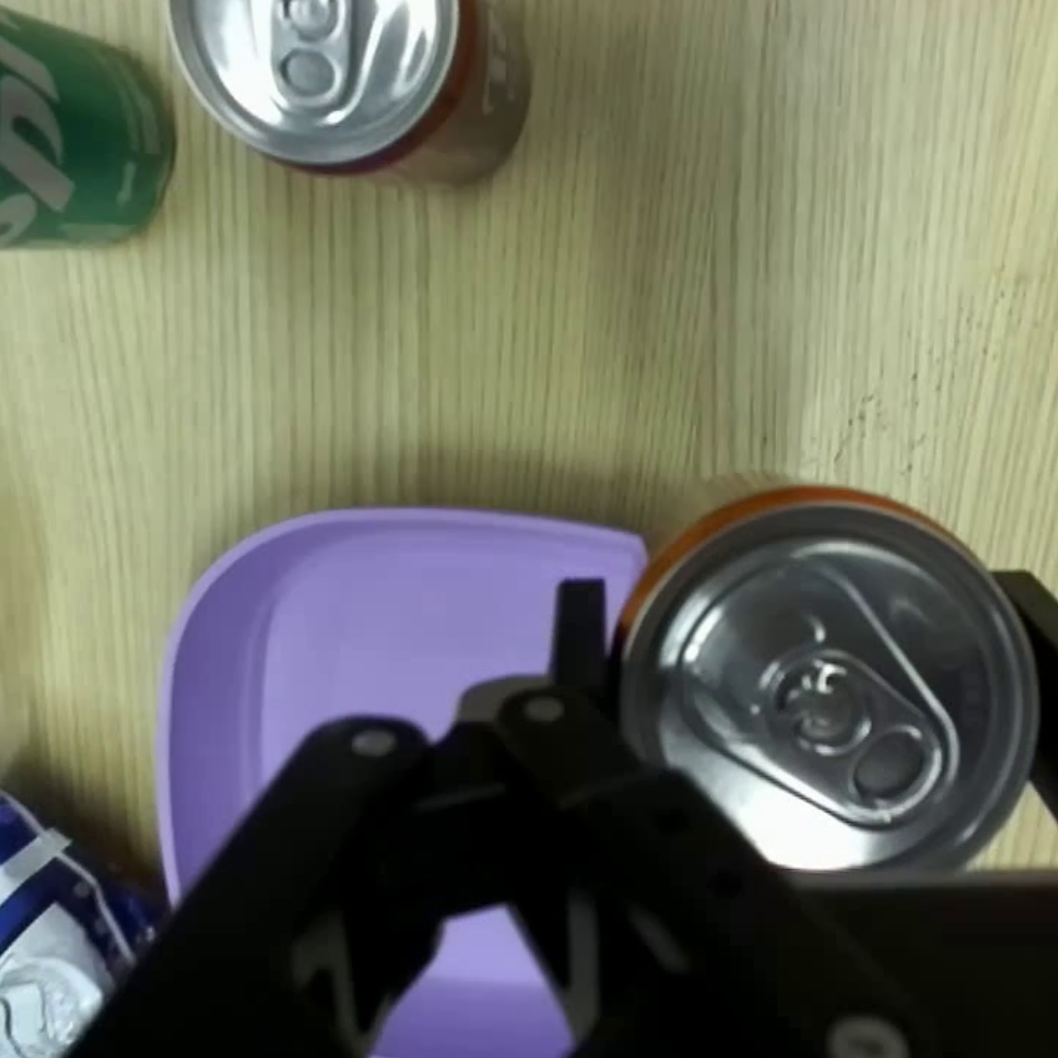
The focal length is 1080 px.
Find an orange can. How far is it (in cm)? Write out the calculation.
Position in the image: (828, 659)
Endpoints: (619, 650), (1038, 707)
Size in pixels = sqrt((1038 - 619)^2 + (707 - 650)^2) = 423 px
Actual size: about 5.6 cm
Distance from the camera = focal length * actual size / size in pixels = 1080 * 5.6 / 423 = 14.3 cm
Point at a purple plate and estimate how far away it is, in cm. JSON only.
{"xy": [401, 588], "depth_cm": 33.7}
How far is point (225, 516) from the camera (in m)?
0.335
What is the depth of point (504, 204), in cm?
30.7
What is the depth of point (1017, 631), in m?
0.143
